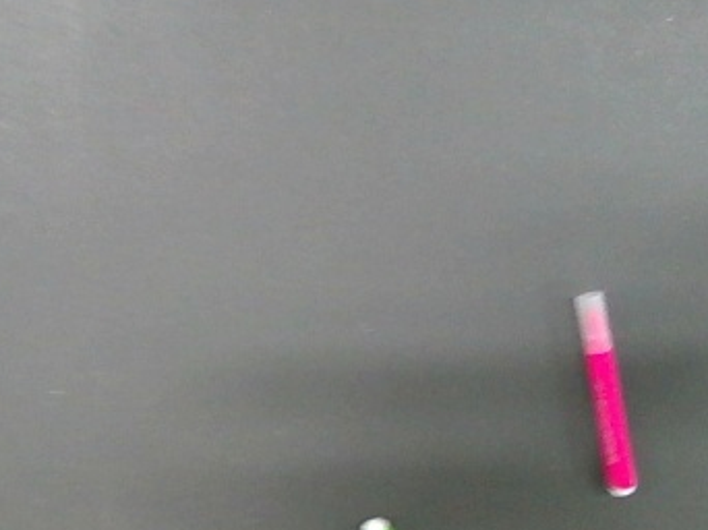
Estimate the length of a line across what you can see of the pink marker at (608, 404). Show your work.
Real span: about 13.2 cm
Endpoints: (590, 292), (623, 495)
Span in pixels = sqrt((623 - 590)^2 + (495 - 292)^2) = 206 px
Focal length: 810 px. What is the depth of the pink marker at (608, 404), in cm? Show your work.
Distance = focal length * real span / span in pixels = 810 * 13.2 / 206 = 51.9 cm
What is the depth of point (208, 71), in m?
0.44
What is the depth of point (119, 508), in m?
0.50
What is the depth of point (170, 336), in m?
0.48
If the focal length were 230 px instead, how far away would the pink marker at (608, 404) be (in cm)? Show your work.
Distance = focal length * real span / span in pixels = 230 * 13.2 / 206 = 14.7 cm
